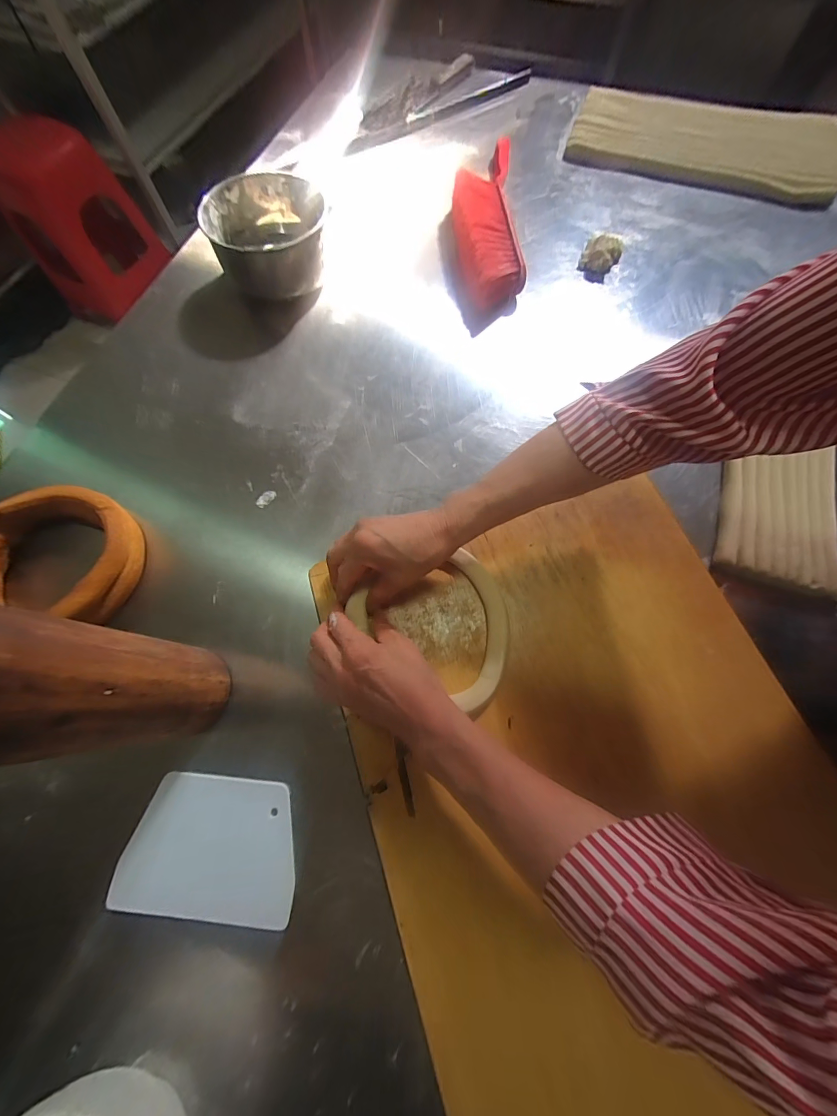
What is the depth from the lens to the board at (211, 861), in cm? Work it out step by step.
Edge pixels: (109, 884), (295, 884)
Real size parallel to the image plane ≈ 15.9 cm
Apparent size = 295 - 109 = 186 px
Focal length ≈ 380 px
Distance = focal length · real size / apparent size = 380 · 15.9 / 186 = 32.5 cm
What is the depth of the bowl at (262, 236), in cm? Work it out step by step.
Edge pixels: (267, 171), (267, 301)
Real size parallel to the image plane ≈ 18.1 cm
Apparent size = 301 - 171 = 130 px
Distance = focal length · real size / apparent size = 380 · 18.1 / 130 = 52.9 cm
